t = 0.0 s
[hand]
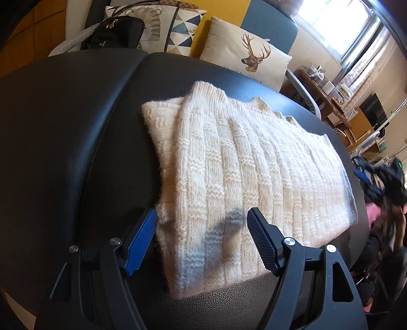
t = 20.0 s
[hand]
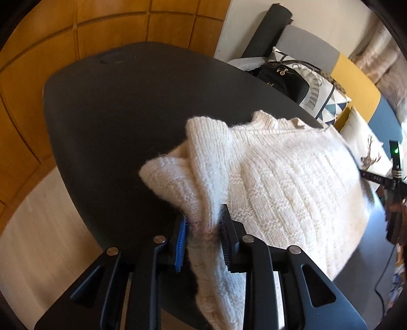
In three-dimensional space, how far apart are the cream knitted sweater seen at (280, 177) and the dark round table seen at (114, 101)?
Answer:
11.1 inches
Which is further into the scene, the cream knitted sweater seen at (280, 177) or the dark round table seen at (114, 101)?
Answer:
the dark round table
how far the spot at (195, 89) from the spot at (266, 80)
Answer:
21.5 inches
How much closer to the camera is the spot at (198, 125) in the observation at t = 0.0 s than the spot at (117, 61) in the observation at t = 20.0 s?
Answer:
7.2 inches
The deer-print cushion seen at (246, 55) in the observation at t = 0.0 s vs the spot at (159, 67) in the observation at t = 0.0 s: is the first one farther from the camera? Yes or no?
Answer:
yes
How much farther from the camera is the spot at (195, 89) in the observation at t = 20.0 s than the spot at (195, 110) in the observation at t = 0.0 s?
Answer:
4.7 inches
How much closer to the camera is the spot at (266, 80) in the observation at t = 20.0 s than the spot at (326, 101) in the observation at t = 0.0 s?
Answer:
5.6 inches
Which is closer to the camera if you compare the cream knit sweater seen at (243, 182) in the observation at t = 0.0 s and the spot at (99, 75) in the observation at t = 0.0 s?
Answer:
the cream knit sweater seen at (243, 182) in the observation at t = 0.0 s
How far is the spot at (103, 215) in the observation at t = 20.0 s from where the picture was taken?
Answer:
5.4 inches
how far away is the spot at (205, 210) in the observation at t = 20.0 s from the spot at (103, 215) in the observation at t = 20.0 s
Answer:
4.3 inches
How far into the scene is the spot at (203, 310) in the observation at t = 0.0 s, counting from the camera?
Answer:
4.2 inches
